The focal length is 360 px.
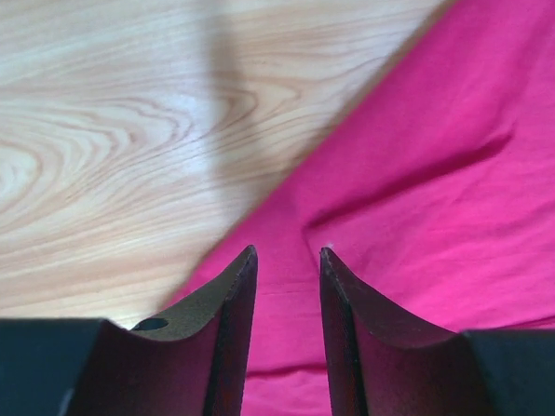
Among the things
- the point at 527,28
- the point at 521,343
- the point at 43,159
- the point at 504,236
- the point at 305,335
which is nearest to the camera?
the point at 521,343

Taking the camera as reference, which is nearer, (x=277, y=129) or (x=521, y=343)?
(x=521, y=343)

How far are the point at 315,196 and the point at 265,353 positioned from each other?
4.52 inches

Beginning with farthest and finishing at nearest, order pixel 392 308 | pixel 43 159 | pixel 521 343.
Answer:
1. pixel 43 159
2. pixel 392 308
3. pixel 521 343

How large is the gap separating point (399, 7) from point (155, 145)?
0.12 m

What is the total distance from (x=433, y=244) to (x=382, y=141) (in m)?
0.07

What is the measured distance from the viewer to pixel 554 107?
6.16 inches

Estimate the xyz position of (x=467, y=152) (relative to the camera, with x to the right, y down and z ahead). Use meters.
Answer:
(0.088, -0.026, 0.165)

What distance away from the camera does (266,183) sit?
0.566ft

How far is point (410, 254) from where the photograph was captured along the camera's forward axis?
19.5 cm

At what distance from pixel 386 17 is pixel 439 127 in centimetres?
5.3

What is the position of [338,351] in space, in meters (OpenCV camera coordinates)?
(0.015, 0.036, 0.089)

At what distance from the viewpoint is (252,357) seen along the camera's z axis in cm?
23.2

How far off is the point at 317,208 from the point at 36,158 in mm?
129

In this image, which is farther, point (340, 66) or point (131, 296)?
point (131, 296)

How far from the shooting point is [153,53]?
144mm

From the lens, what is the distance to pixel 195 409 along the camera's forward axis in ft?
0.20

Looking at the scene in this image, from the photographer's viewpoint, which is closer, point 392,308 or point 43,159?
point 392,308

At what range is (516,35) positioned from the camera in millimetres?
142

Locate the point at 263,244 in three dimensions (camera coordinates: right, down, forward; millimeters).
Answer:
(-7, 19, 189)

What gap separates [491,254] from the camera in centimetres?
19.6

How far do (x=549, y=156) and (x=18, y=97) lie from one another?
23.8 cm

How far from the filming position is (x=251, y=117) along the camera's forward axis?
0.515 feet
